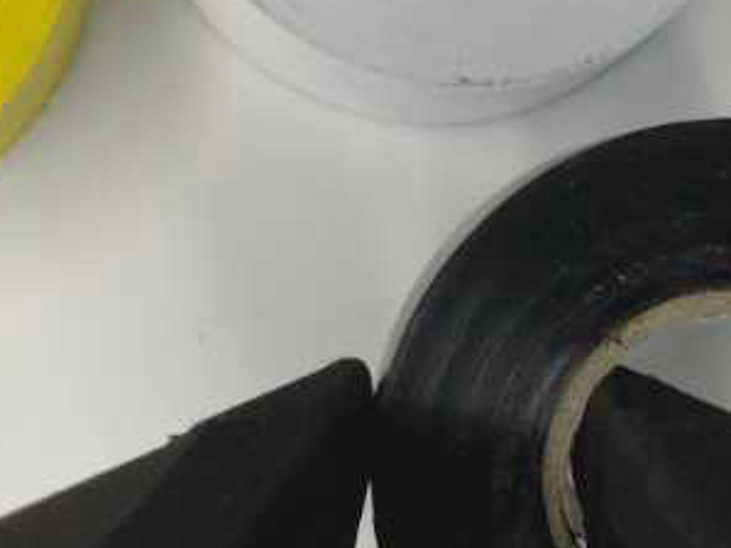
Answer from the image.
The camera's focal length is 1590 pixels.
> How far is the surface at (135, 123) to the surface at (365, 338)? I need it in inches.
Roughly 1.5 inches
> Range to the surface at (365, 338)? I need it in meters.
Roughly 0.201 meters
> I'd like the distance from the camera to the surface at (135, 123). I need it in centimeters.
Roughly 20.0 centimeters
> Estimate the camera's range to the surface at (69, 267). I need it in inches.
Roughly 7.7 inches
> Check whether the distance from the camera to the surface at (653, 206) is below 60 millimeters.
No
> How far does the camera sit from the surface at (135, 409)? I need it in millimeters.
Roughly 195 millimeters
